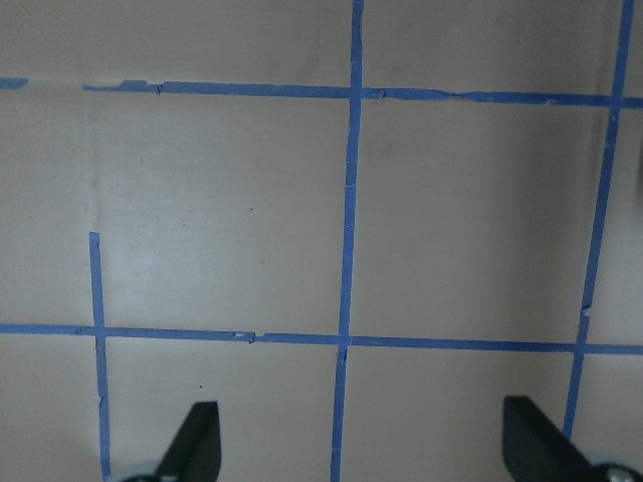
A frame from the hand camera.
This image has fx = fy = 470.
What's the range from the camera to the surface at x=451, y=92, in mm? Around 425 mm.
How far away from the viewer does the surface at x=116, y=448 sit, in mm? Around 498 mm.
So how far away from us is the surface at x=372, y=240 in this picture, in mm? Around 452 mm.
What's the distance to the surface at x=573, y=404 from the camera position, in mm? Around 482 mm.
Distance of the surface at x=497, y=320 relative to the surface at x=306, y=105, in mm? Around 280 mm.
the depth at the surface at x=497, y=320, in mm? Around 466 mm.
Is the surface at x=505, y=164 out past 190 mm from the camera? Yes.
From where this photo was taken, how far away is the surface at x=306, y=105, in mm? Around 429 mm.
